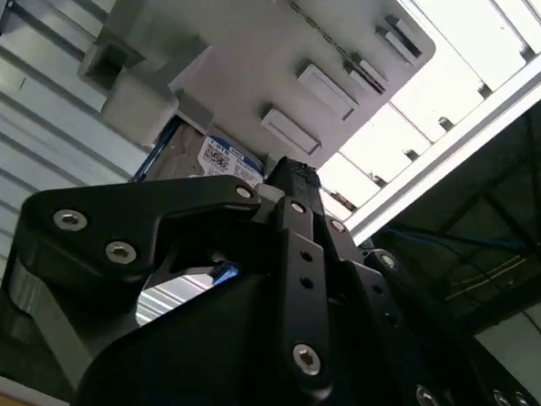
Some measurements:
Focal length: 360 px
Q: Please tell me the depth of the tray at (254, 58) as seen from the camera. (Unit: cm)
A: approx. 29.2 cm
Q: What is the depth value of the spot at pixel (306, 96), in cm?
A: approx. 30.7 cm
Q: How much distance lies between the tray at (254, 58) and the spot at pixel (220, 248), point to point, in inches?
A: approx. 8.9 in
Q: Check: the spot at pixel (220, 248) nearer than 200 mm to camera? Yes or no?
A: yes
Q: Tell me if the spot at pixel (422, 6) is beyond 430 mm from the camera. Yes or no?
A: no
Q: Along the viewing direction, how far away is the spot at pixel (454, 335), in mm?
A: approx. 96 mm
